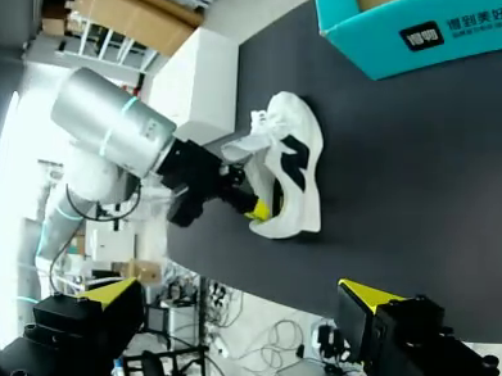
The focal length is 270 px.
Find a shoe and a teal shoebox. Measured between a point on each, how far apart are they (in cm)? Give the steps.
Shoe: pixel (283, 143), depth ≈ 46.8 cm
Teal shoebox: pixel (402, 7), depth ≈ 22.6 cm
Difference across the image ≈ 17.9 cm
Depth difference = 46.8 − 22.6 = 24.2 cm
Total distance = √(difference across the image² + depth difference²) = √(17.9² + 24.2²) = 30.1 cm
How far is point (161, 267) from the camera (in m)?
2.94
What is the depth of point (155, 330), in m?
1.90
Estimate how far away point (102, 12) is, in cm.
273.2
